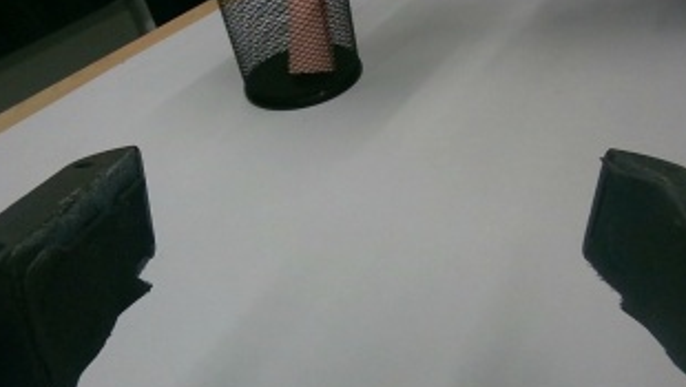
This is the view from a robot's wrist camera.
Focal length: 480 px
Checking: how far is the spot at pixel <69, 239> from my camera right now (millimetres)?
70 mm
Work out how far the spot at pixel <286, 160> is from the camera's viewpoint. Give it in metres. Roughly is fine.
0.27 m
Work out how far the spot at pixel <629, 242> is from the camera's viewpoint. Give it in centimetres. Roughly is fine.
8 cm
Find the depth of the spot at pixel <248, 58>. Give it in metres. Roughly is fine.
0.30 m
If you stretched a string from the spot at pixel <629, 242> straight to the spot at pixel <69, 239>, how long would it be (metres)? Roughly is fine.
0.09 m
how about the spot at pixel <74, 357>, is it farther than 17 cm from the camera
Nope
